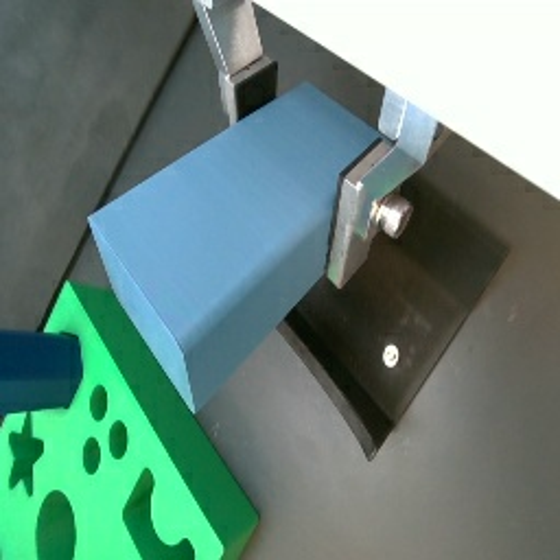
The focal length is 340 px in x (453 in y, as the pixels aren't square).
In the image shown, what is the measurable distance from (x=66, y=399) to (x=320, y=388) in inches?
8.37

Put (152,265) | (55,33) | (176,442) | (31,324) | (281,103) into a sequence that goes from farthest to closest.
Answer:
(31,324) > (55,33) > (176,442) > (281,103) > (152,265)

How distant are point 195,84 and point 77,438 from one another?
26.8 centimetres

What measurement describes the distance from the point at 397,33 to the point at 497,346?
0.19 metres

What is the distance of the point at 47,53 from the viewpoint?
1.068 ft

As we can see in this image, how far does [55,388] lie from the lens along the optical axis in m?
0.27

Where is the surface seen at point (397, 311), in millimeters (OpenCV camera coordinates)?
(82, 15, 228)

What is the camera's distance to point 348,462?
236mm

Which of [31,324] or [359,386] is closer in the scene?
[359,386]

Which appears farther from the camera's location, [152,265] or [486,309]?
[486,309]

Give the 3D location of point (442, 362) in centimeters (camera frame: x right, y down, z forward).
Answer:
(10.9, 3.8, 21.8)

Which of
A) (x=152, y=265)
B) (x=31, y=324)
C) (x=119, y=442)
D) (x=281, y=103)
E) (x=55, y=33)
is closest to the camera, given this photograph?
(x=152, y=265)

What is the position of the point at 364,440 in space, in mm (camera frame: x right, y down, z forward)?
(44, 58, 167)

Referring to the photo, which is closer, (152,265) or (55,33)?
(152,265)

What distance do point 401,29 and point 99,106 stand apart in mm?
360

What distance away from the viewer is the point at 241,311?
0.11 m

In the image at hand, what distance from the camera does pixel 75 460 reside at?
0.925 ft

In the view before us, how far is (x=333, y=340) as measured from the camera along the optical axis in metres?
0.24

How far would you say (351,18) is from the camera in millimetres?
73

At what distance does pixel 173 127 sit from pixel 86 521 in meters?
0.28

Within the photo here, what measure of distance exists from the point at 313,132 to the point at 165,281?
8.2cm

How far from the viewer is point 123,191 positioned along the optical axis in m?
0.37

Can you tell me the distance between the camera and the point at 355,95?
0.27 metres
